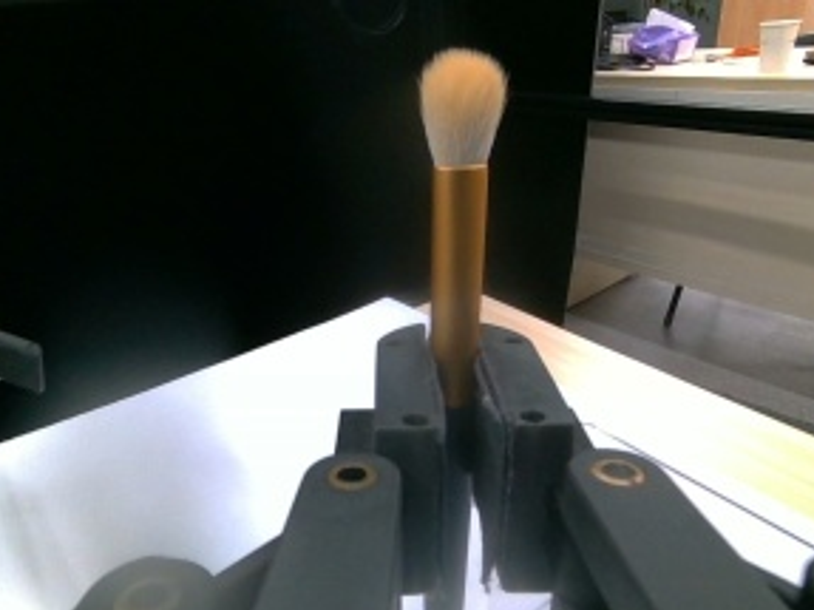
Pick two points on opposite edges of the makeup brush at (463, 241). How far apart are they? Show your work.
Actual span ≈ 5.1 cm
Opposite edges: (463, 49), (463, 409)
Apparent span = 409 − 49 = 360 px
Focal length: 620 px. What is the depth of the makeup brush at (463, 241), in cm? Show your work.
Distance = focal length × actual span ÷ apparent span = 620 × 5.1 ÷ 360 = 8.8 cm
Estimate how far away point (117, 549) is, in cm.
35.5
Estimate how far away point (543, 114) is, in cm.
125.4
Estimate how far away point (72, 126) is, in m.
1.040
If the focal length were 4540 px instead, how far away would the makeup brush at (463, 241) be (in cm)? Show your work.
Distance = focal length × actual span ÷ apparent span = 4540 × 5.1 ÷ 360 = 64.3 cm
